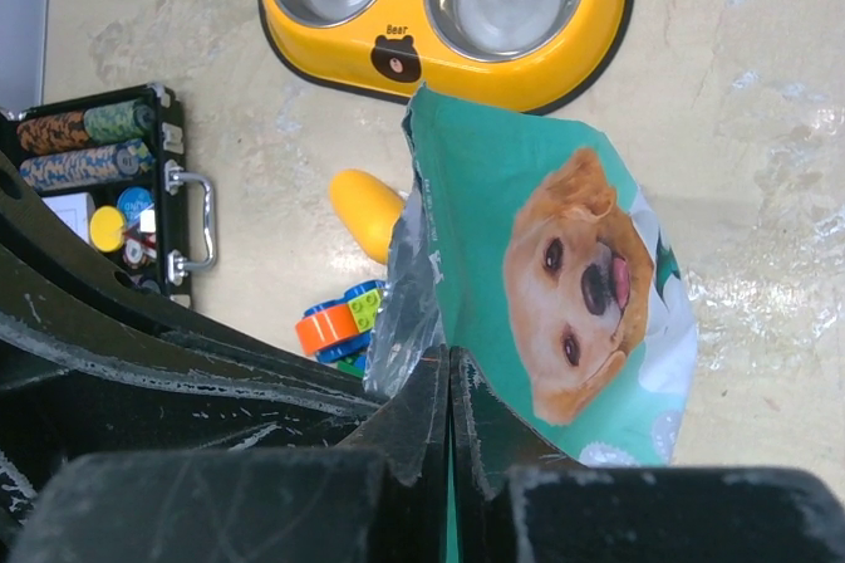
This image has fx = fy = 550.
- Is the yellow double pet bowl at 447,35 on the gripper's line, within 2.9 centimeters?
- No
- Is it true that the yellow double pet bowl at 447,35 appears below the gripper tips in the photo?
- No
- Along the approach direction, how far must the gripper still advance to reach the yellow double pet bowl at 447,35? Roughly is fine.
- 41 centimeters
